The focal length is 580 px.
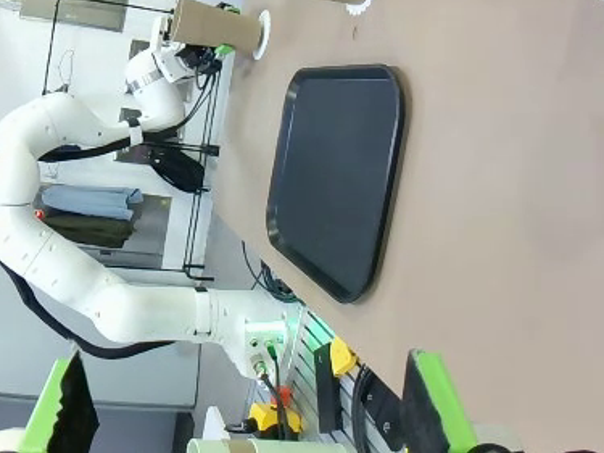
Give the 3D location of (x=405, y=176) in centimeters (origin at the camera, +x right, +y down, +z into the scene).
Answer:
(10.3, -4.9, 57.6)

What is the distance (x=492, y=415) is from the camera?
0.425m

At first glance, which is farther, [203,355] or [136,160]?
[203,355]

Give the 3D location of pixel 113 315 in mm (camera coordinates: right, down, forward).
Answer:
(-335, 162, 1011)

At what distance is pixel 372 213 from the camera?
62.5 cm

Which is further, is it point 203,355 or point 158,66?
point 203,355

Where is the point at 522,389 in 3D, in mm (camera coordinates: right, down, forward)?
(162, 118, 399)

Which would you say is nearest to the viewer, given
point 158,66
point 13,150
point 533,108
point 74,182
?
point 533,108

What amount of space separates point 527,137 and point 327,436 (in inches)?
27.45

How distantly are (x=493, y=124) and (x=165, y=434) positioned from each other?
482.1 cm

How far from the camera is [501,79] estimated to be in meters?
0.450

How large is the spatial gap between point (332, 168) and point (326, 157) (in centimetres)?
2.4

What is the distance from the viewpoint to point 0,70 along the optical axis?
368.3 centimetres

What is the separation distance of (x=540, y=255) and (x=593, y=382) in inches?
3.95

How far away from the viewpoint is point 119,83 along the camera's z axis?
3.993 m

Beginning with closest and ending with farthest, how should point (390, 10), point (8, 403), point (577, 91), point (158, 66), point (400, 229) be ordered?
point (577, 91)
point (400, 229)
point (390, 10)
point (158, 66)
point (8, 403)

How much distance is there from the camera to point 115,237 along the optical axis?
3965mm

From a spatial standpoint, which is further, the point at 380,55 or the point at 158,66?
the point at 158,66

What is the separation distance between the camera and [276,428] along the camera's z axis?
3.495ft

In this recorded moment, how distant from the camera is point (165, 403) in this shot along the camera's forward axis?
4.554m

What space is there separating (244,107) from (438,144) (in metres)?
0.659

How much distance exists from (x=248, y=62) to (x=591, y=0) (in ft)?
2.753

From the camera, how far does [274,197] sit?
0.893m
